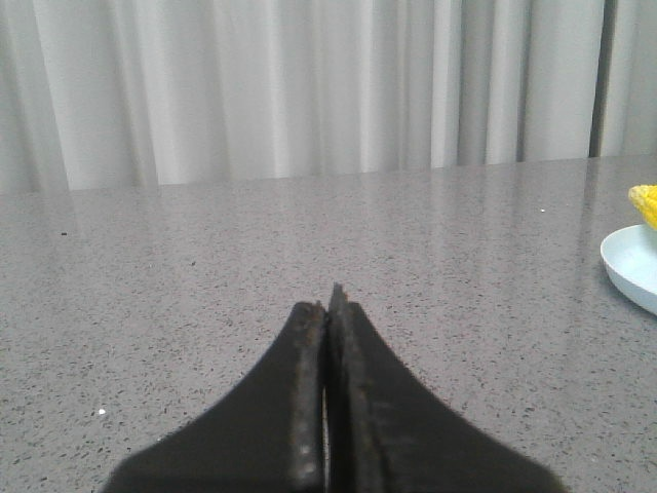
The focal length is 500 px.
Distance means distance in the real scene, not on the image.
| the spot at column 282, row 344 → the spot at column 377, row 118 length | 67.4 cm |
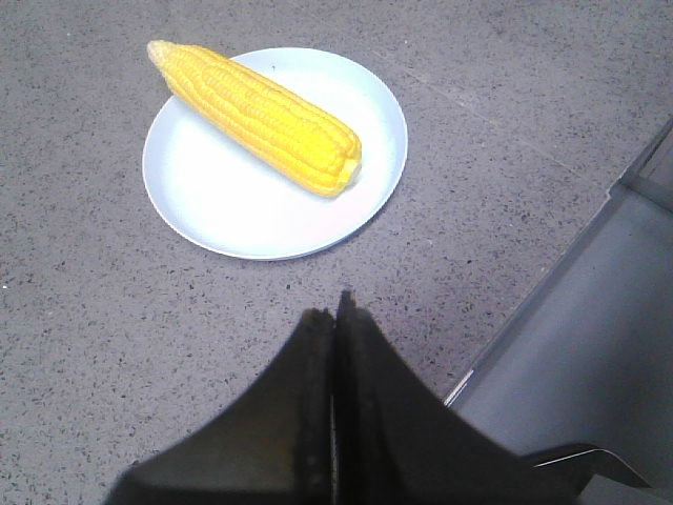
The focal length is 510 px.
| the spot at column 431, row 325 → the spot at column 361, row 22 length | 27.4 cm |
